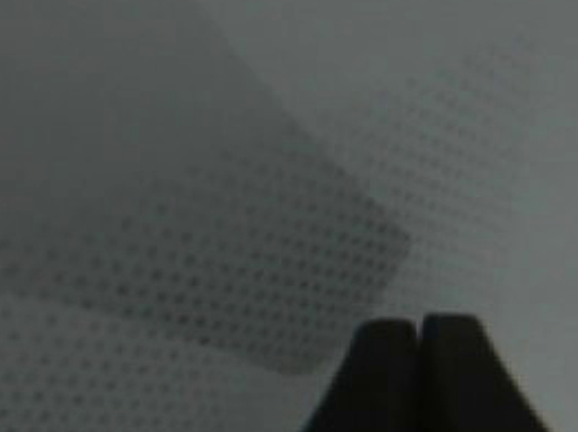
Operator: Could you estimate how far the point at (x=226, y=85) is from the camera? No need to be exact.
Robot: 4 in
Operator: How far off is the point at (x=176, y=32) from whoever took this picture? No need to be exact.
Robot: 3 in
Operator: Tell me the distance from the viewpoint to the point at (x=149, y=149). No need to be exact.
Robot: 4 in
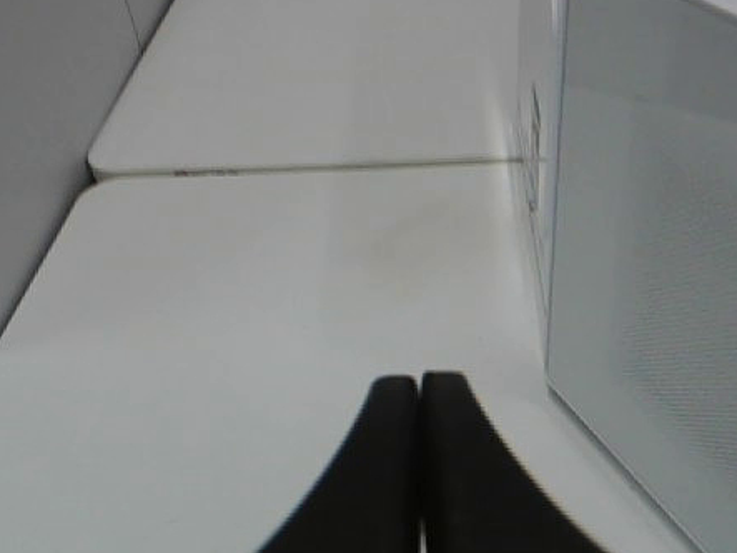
Operator: Could you estimate how far the point at (x=113, y=518) is from the camera? No need to be exact.
Robot: 17 in
Operator: How far off is the point at (x=210, y=84) from whoever took this picture? No need to be exact.
Robot: 30 in
Operator: Tell me the distance from the viewpoint to the point at (x=358, y=430). No need to be exact.
Robot: 4 in
